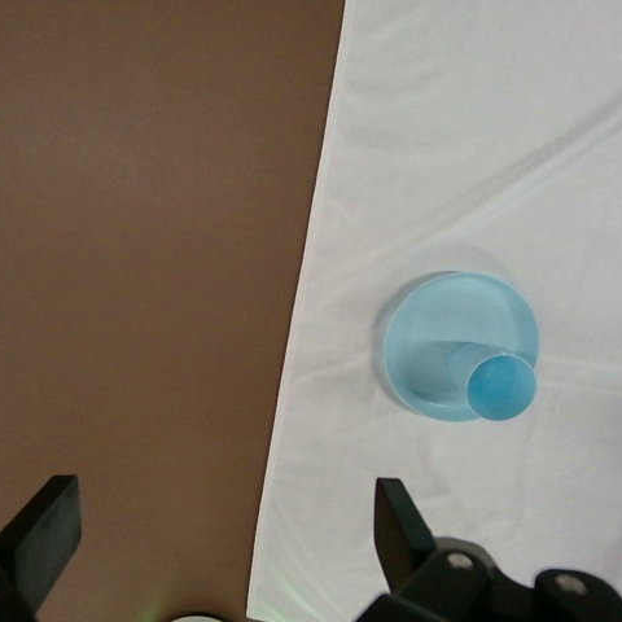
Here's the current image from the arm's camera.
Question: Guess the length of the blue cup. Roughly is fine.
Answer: It's 104 millimeters long.

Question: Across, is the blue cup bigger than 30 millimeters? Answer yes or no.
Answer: yes

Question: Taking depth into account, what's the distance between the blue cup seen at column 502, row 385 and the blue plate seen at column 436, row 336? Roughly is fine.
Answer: 94 millimeters

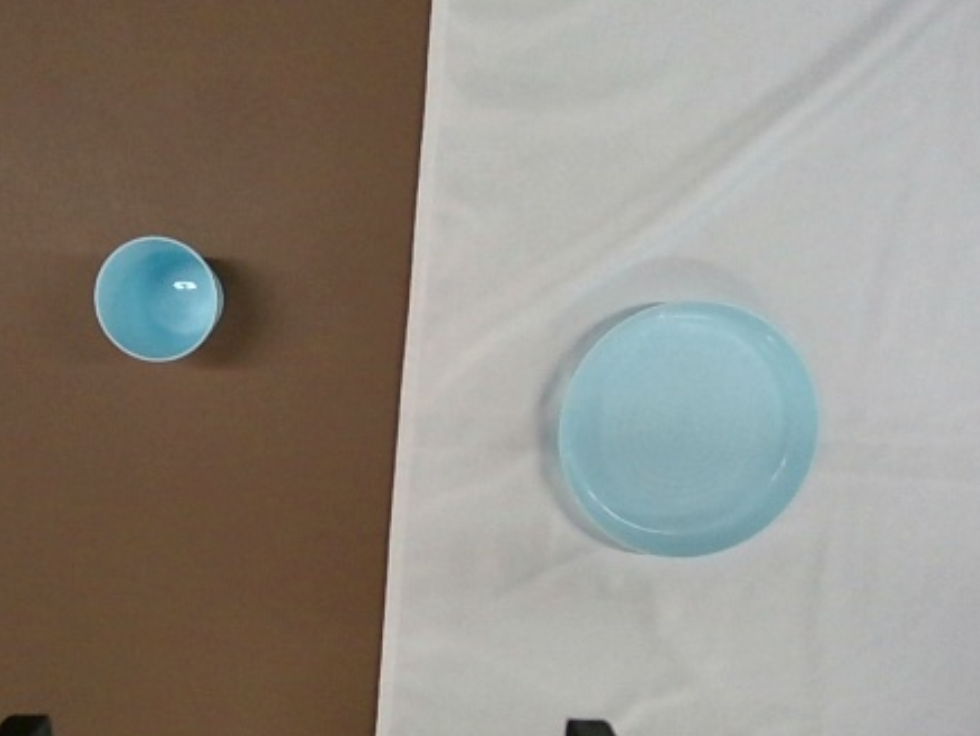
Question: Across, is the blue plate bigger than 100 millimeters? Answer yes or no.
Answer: yes

